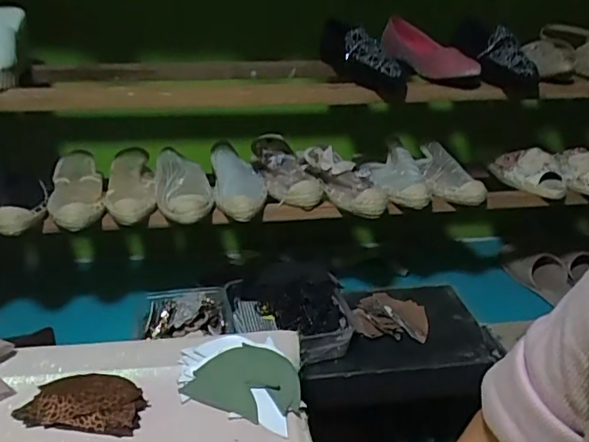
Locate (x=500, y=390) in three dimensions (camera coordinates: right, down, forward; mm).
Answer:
(138, 113, 350)

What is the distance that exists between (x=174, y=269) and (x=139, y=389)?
579mm

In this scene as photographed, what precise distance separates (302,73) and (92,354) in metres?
0.56

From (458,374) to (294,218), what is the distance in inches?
15.53

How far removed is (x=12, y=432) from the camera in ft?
1.94

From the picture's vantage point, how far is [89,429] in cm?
60.1

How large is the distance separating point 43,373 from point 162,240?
0.49 metres

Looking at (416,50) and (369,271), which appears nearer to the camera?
(416,50)

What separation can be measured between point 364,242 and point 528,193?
428mm

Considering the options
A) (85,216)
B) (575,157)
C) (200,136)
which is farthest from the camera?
(200,136)

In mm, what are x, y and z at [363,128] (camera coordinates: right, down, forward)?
(158, -211, 1208)

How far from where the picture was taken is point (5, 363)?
66.7 centimetres

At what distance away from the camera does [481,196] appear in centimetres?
86.9

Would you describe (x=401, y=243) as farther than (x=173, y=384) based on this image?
Yes

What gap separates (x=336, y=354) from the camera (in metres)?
0.88

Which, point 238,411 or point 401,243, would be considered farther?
point 401,243

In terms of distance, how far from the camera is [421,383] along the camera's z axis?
903mm

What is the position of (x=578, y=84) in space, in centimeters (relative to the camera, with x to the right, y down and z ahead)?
(45.4, -21.8, 83.9)

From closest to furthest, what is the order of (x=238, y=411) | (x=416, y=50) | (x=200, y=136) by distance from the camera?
(x=238, y=411) < (x=416, y=50) < (x=200, y=136)

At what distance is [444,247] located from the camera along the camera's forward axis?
4.279 feet

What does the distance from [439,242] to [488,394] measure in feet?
3.19

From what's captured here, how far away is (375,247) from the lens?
1.27 metres

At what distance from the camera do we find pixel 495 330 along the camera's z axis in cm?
96.2
